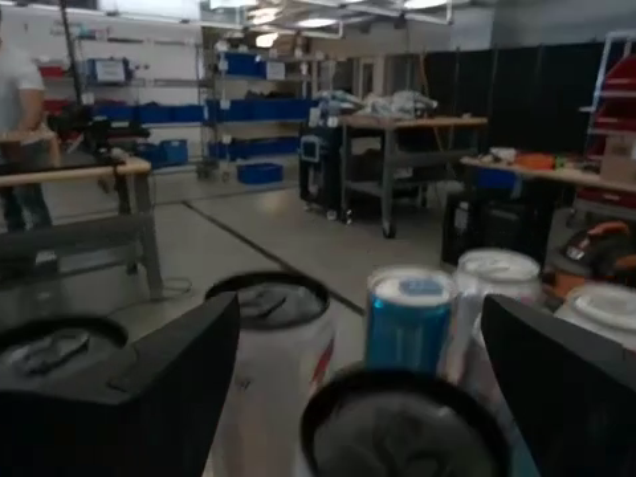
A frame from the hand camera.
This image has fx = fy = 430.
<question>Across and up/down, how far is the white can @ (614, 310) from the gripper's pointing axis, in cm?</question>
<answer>It's 15 cm to the right and 6 cm down in the gripper's frame.</answer>
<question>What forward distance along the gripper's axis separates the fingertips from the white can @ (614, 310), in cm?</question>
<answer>Something like 12 cm.</answer>
